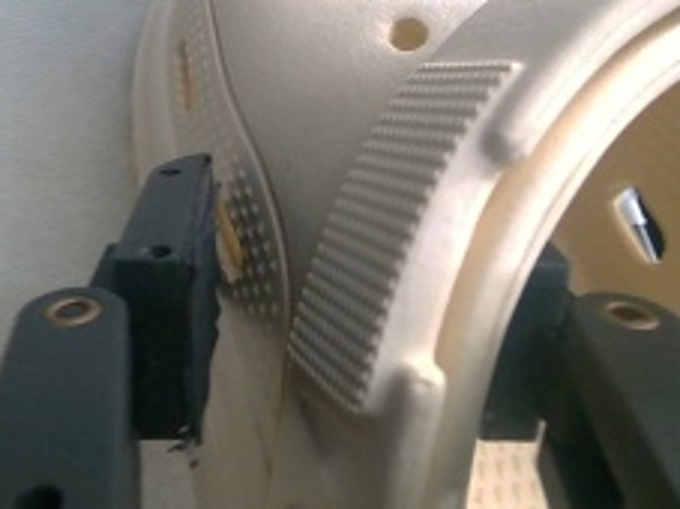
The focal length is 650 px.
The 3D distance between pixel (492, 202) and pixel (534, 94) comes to 0.5 inches.
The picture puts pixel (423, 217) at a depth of 2.8 inches.
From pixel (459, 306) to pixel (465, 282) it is 0.1 inches.
